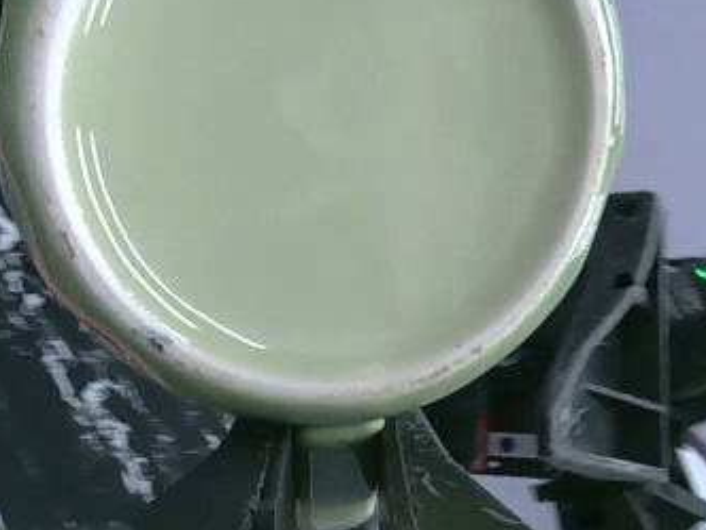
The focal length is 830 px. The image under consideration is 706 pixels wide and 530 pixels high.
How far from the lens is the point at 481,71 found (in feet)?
0.331

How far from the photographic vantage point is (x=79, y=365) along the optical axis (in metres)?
0.586

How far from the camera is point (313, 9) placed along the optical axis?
96 mm

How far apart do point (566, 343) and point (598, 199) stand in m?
0.148

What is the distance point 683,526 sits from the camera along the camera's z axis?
1.300 feet

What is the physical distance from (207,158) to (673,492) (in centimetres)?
36.6

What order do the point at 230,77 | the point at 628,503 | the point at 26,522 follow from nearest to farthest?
the point at 230,77 < the point at 628,503 < the point at 26,522

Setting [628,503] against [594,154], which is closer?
[594,154]

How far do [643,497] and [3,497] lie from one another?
1.155 ft

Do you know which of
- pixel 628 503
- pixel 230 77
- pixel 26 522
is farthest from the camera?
pixel 26 522

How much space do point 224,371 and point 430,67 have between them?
0.146 feet

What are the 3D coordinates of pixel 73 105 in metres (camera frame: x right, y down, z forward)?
(-0.032, -0.018, 0.094)

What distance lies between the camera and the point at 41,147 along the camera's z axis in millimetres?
93

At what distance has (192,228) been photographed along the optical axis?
0.099 meters

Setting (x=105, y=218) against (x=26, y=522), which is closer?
(x=105, y=218)

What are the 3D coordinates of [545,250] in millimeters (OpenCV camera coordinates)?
(24, -2, 104)

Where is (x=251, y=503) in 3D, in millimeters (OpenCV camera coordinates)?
(-11, 26, 90)

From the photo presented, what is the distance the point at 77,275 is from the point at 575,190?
6.1 centimetres

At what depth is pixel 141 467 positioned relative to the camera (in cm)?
58.3

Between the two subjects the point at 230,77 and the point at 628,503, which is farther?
the point at 628,503

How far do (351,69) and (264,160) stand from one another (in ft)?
0.048

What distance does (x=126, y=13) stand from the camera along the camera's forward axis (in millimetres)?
94

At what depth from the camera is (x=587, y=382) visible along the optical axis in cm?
25.5
